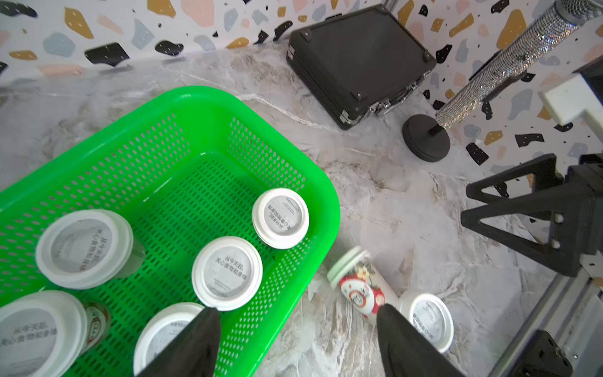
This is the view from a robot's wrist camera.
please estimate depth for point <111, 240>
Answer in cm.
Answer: The camera is 20.7 cm from point <111, 240>.
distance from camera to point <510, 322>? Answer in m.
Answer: About 0.376 m.
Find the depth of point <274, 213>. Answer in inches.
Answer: I'd say 10.3 in.
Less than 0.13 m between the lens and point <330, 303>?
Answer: No
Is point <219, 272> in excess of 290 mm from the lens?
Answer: No
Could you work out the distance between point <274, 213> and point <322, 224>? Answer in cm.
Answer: I get 6.1 cm.
